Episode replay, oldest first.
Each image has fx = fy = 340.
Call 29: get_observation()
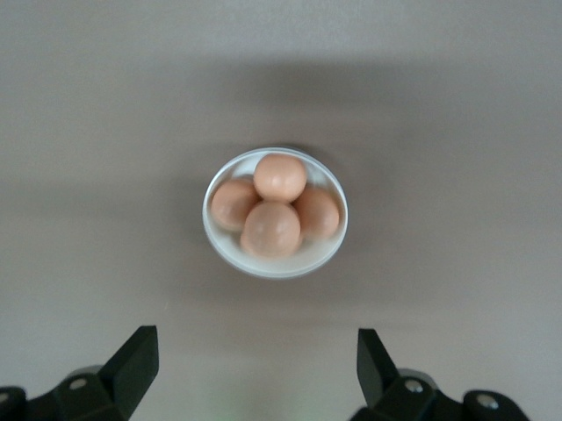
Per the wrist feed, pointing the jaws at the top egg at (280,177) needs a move up.
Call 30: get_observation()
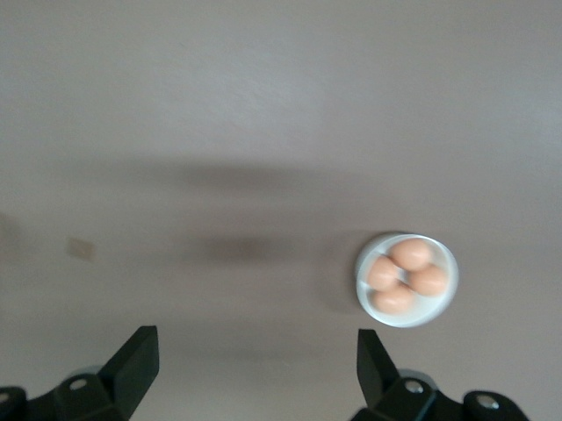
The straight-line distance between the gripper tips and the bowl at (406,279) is 31.6 cm.
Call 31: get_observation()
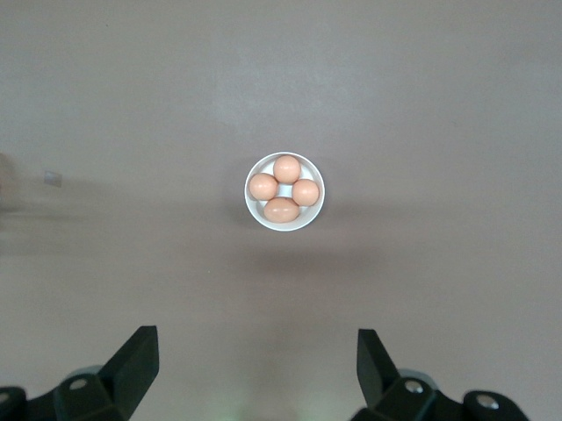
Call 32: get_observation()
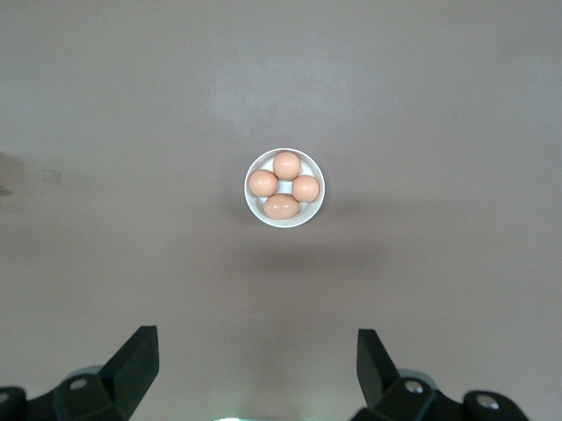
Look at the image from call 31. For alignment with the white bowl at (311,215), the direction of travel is right.
